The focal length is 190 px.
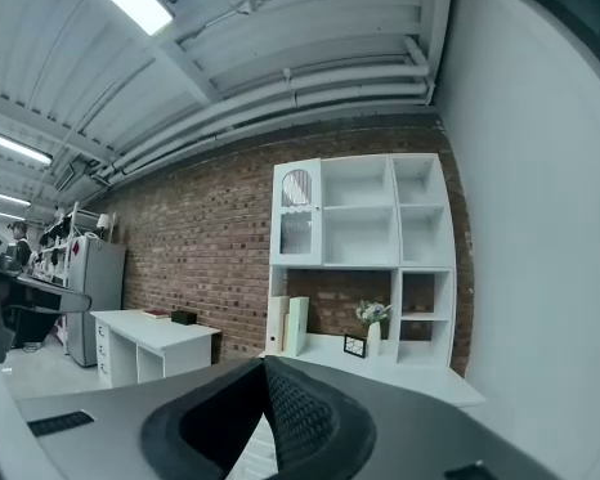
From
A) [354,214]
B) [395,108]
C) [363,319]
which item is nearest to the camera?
[363,319]

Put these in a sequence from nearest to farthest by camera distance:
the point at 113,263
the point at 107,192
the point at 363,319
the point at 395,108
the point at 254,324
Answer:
1. the point at 363,319
2. the point at 254,324
3. the point at 395,108
4. the point at 113,263
5. the point at 107,192

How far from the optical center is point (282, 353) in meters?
0.971

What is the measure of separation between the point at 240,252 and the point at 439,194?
1416 millimetres

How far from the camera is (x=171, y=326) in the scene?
4.149 feet

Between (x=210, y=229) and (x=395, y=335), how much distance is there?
5.249ft

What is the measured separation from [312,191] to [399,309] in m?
0.790

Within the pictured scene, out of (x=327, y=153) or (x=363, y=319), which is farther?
(x=327, y=153)

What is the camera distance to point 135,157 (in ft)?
6.097

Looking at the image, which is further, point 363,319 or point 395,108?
point 395,108

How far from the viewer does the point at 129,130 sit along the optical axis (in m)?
1.740

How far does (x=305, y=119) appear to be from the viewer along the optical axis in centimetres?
163.6

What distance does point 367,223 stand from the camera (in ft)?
4.205

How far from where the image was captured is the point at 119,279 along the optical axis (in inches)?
67.20

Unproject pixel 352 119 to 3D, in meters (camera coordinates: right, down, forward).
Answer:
(0.468, -1.038, 1.572)

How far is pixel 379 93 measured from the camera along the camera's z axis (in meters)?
1.260

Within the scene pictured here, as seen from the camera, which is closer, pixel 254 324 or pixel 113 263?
pixel 254 324

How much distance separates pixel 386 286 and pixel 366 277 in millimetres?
146

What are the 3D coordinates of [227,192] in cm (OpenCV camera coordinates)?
(-64.9, -44.5, 168.4)

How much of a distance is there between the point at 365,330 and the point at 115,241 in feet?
10.483

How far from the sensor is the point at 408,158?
3.543 ft

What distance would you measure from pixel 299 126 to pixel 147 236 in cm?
200.7

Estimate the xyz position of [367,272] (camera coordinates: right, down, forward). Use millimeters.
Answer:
(449, 205, 1270)
